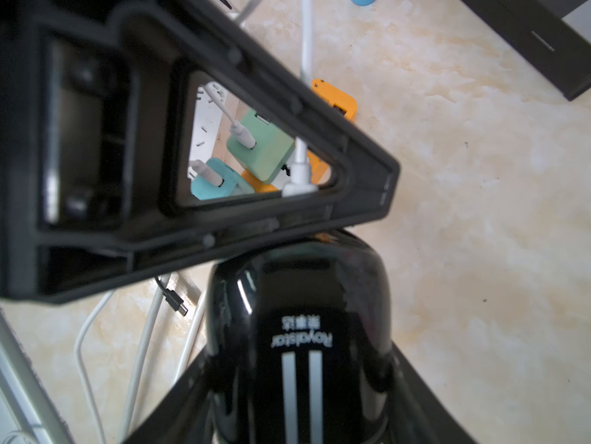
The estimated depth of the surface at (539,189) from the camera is 203mm.
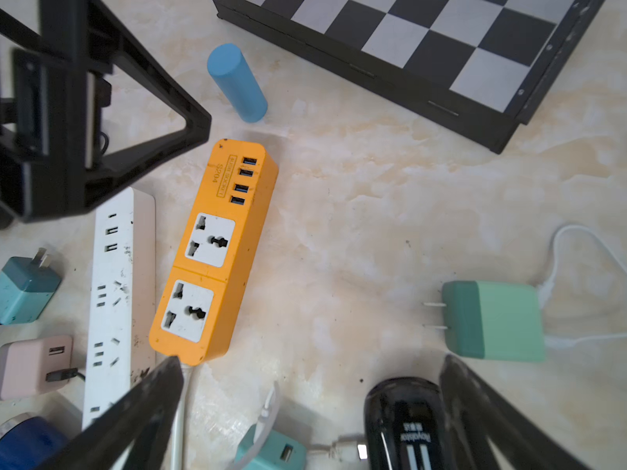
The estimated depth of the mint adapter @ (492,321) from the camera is 157mm.
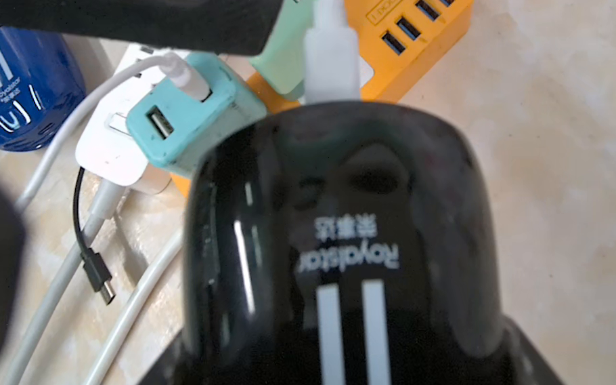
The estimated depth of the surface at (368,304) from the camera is 68mm.
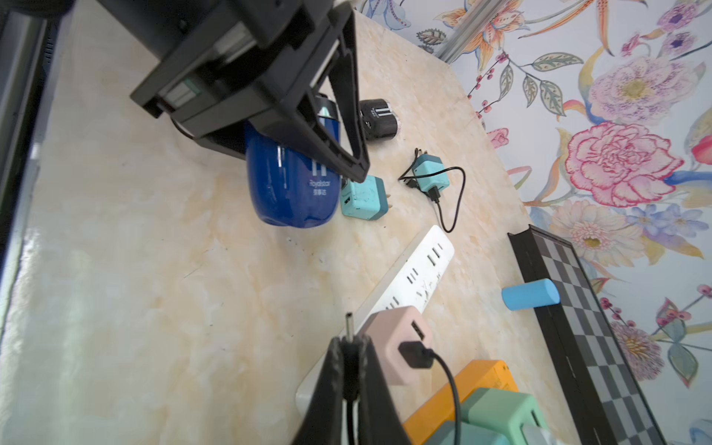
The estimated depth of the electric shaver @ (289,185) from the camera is 119mm.
